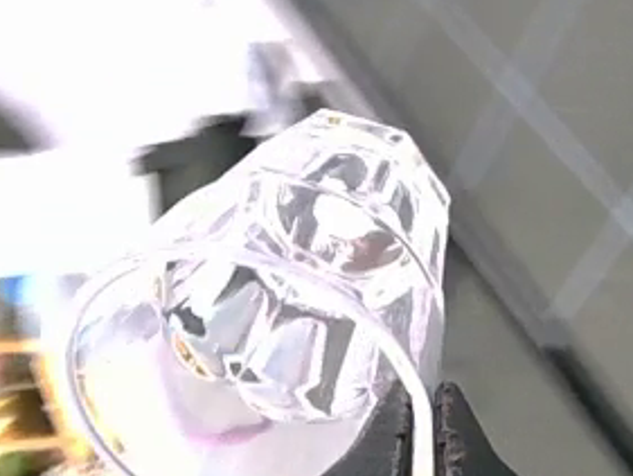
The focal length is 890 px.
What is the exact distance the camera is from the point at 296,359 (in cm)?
17.0

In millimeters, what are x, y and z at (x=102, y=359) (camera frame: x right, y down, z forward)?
(-39, 23, 169)

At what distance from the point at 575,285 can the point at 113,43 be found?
52.6 cm

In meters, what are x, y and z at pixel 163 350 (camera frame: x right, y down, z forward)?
(-0.029, 0.022, 0.173)

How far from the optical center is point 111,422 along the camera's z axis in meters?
0.17

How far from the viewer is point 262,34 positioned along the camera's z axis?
27.18 inches

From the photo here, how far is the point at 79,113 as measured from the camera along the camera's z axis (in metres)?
0.83

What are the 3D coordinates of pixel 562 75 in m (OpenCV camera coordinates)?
(0.124, -0.082, 0.439)

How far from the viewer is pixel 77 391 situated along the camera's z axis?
0.546ft

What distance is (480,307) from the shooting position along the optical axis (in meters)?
0.50

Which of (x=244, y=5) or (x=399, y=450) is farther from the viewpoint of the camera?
(x=244, y=5)

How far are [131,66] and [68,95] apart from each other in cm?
6.2

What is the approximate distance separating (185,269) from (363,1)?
44.6 centimetres

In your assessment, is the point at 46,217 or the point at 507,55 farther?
the point at 46,217

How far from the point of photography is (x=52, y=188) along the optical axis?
1.716 feet

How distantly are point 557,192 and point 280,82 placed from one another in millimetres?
285

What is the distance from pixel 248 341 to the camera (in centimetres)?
17.2

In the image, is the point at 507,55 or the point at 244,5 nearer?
the point at 507,55

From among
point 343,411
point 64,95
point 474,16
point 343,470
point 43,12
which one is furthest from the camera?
point 64,95

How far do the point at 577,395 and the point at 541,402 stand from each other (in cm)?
2.3

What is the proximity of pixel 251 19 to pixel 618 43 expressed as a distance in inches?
14.16

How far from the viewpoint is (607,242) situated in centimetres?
41.9

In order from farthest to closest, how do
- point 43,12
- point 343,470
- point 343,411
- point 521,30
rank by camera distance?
point 43,12 → point 521,30 → point 343,411 → point 343,470
